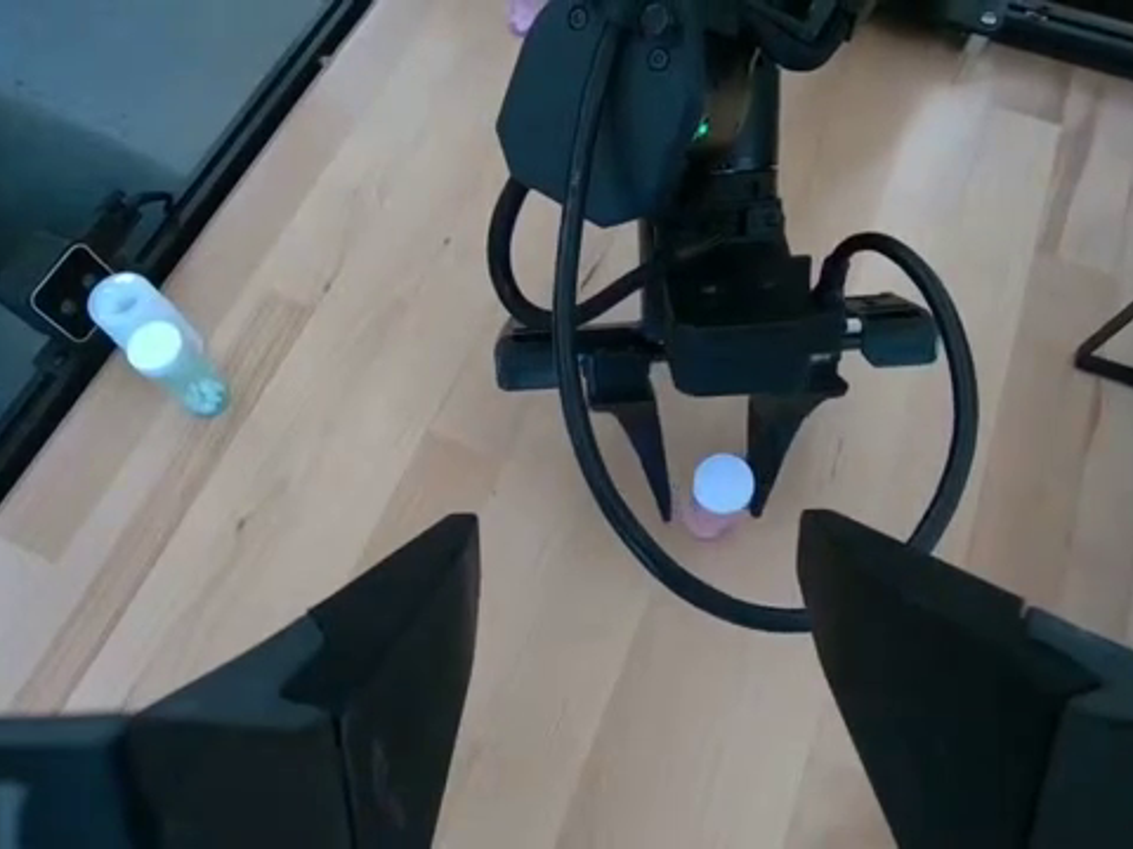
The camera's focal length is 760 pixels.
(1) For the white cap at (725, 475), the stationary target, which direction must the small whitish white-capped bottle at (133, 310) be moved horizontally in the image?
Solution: right
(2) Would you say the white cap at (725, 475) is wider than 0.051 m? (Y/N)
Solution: N.
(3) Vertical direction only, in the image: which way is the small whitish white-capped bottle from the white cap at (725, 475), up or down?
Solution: up
